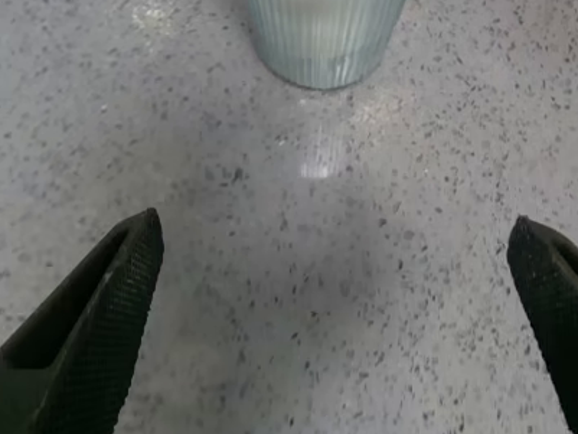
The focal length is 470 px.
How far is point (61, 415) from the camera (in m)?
0.07
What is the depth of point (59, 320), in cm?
8.3
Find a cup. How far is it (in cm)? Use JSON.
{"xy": [325, 32], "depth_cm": 19.2}
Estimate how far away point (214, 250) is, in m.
0.23
